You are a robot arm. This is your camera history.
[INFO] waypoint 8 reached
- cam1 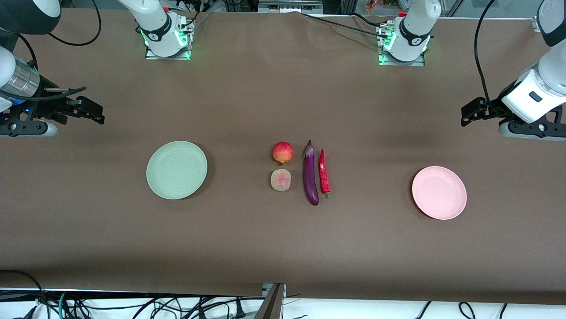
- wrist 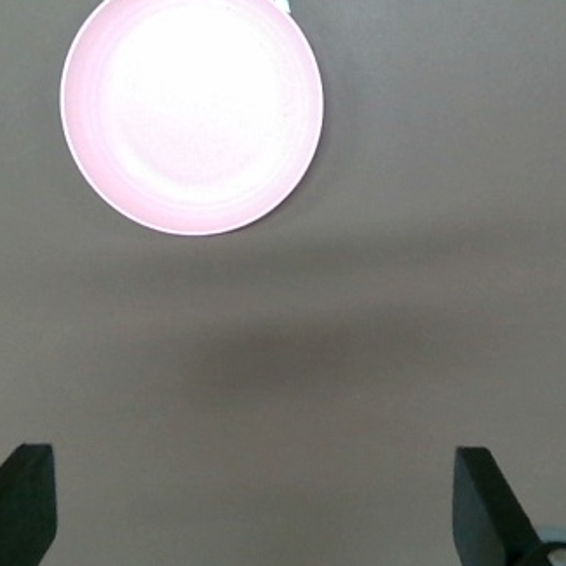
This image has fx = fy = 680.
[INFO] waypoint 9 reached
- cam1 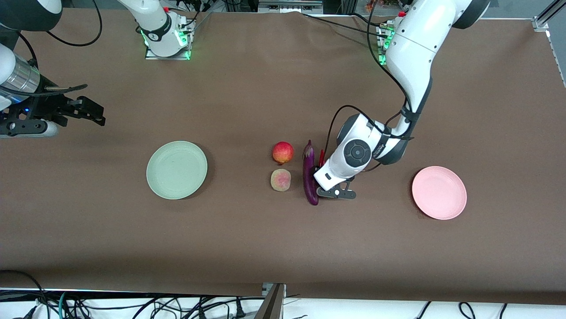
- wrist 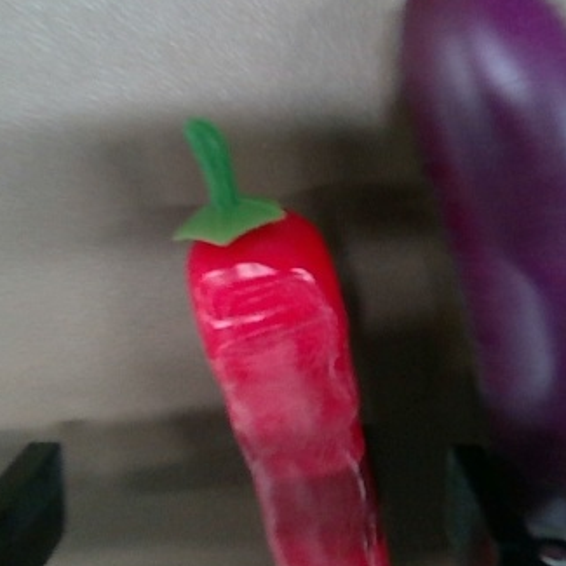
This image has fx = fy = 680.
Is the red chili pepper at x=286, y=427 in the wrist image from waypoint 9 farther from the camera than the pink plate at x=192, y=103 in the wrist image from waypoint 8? no
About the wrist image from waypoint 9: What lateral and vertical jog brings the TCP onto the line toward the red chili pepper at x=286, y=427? 0.3 inches to the right; 0.7 inches up
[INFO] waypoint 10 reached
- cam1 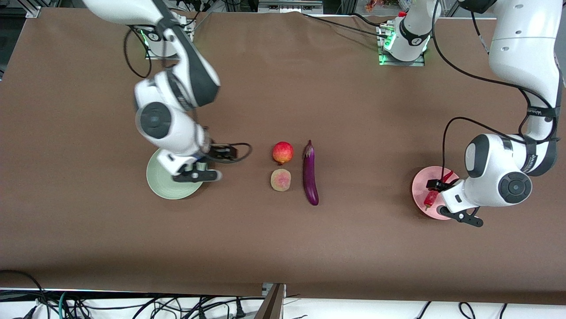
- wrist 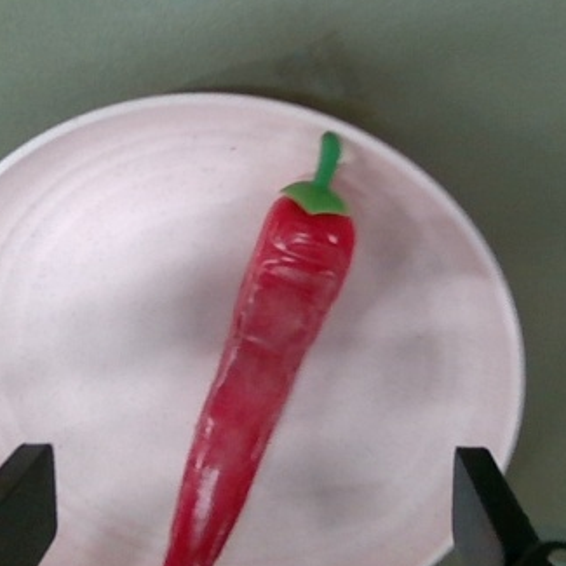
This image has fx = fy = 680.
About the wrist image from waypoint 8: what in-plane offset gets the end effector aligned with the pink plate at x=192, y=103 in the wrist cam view 2.9 inches to the left; 4.3 inches up
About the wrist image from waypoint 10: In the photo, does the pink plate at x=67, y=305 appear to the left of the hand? yes
